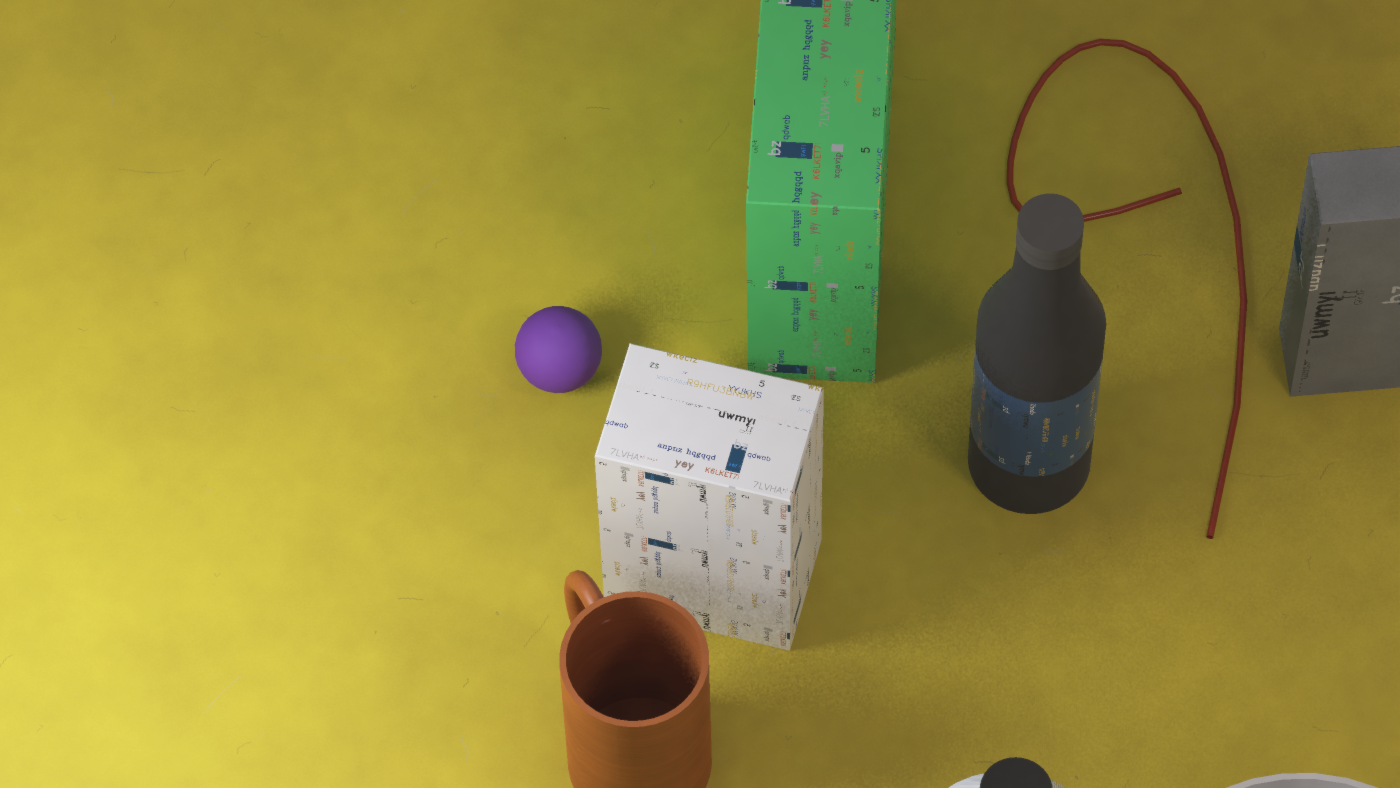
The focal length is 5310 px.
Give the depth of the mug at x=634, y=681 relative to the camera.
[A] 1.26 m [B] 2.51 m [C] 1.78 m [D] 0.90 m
B
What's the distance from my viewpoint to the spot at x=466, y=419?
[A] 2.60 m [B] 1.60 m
A
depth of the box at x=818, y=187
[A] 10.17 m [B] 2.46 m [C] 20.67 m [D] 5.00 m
B
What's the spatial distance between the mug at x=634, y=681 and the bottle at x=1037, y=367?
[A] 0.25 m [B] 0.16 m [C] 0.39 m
A
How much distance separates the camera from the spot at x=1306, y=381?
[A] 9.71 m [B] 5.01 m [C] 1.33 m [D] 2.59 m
D
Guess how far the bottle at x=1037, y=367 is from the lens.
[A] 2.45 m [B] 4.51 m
A
